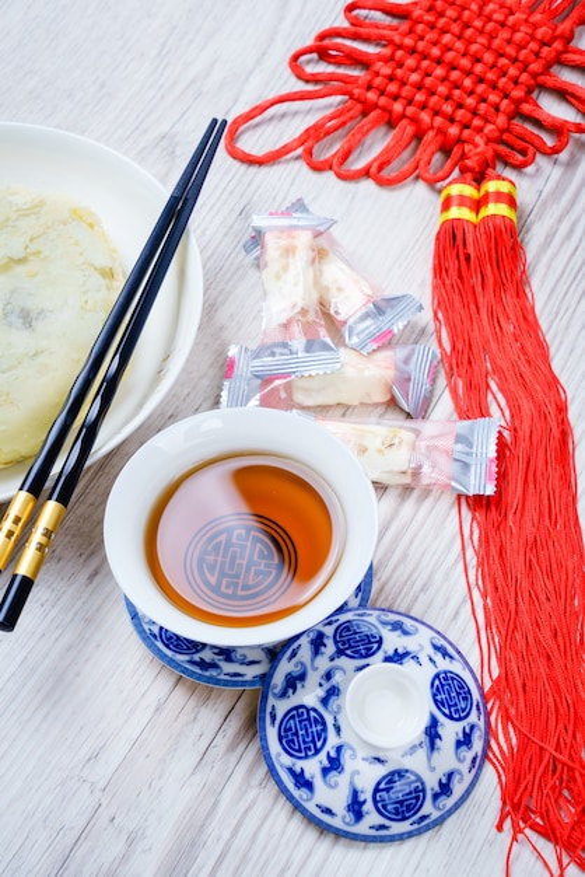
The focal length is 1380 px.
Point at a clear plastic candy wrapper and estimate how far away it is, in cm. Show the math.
Position in the image: (339, 384)
Edges: (224, 384), (434, 376)
Span in pixels = √((434 − 224)² + (384 − 376)²) = 210 px
Physical span ≈ 9.2 cm
Distance = focal length × physical span ÷ span in pixels = 1380 × 9.2 ÷ 210 = 60.5 cm
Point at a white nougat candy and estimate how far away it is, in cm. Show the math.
Position in the image: (350, 381)
Edges: (293, 397), (393, 369)
Span in pixels = √((393 − 293)² + (397 − 369)²) = 104 px
Physical span ≈ 4.6 cm
Distance = focal length × physical span ÷ span in pixels = 1380 × 4.6 ÷ 104 = 61.0 cm
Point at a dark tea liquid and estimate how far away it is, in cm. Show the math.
Position in the image: (244, 540)
Edges: (149, 562), (340, 517)
Span in pixels = √((340 − 149)² + (562 − 517)²) = 196 px
Physical span ≈ 7.6 cm
Distance = focal length × physical span ÷ span in pixels = 1380 × 7.6 ÷ 196 = 53.5 cm
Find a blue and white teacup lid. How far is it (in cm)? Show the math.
Position in the image: (372, 726)
Edges: (305, 633), (442, 818)
Span in pixels = √((442 − 305)² + (818 − 633)²) = 230 px
Physical span ≈ 8.5 cm
Distance = focal length × physical span ÷ span in pixels = 1380 × 8.5 ÷ 230 = 51.0 cm
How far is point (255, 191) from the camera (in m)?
0.665
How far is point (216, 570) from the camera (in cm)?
53.5
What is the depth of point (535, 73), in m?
0.676
